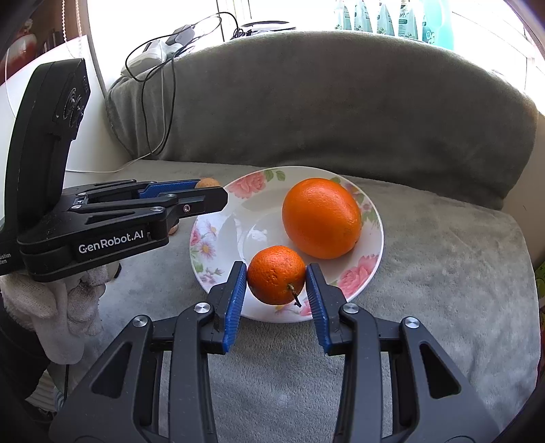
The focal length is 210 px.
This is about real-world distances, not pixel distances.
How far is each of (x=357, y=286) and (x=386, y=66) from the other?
233 mm

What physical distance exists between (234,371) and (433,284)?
192 millimetres

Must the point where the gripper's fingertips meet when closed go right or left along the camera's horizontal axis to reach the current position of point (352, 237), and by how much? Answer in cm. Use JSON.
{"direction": "right", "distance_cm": 5.9}

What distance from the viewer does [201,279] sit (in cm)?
15.9

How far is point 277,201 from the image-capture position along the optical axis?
24.1 cm

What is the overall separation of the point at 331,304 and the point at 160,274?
7.63 inches

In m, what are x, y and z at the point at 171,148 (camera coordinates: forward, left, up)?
(0.381, 0.209, 0.136)

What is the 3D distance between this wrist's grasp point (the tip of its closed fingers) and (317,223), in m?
0.052

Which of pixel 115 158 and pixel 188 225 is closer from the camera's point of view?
pixel 188 225

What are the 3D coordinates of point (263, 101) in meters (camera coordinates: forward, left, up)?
(0.258, 0.013, 0.156)

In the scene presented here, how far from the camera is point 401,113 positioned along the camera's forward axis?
0.201 metres

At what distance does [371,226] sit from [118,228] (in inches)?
7.42

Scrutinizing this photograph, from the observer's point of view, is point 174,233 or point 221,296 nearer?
point 221,296

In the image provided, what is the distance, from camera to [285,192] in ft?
0.798

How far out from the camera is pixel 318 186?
6.61 inches

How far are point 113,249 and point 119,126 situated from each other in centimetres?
47.1

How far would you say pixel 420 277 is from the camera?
0.158 meters

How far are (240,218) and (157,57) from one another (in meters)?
0.367

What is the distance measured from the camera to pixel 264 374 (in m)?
0.125

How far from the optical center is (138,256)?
0.223m

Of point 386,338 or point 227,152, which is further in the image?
point 227,152

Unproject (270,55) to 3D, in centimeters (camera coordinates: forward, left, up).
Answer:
(20.6, 0.3, 19.8)

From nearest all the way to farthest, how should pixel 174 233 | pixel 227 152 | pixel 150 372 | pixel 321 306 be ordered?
pixel 150 372 → pixel 321 306 → pixel 174 233 → pixel 227 152

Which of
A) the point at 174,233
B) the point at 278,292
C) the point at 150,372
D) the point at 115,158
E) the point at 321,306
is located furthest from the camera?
the point at 115,158

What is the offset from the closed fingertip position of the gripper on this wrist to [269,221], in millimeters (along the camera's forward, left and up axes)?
(99, 6, 29)

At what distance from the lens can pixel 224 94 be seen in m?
0.264

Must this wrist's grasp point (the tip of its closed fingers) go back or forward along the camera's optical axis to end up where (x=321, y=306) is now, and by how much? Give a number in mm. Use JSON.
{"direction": "back", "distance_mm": 49}
